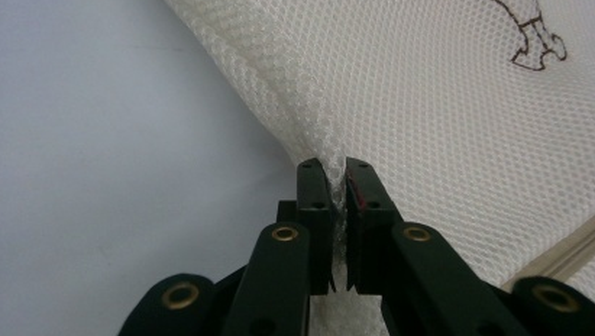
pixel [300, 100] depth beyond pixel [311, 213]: 32 mm
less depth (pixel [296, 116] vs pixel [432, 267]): Pixel [432, 267]
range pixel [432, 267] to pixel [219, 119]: 106 mm
